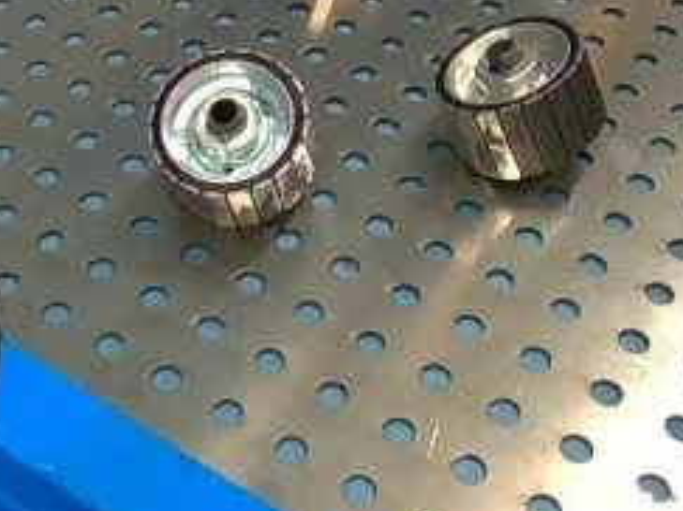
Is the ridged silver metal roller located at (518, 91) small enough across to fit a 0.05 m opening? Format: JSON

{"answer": true}

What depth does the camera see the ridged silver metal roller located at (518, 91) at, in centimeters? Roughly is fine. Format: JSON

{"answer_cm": 27}

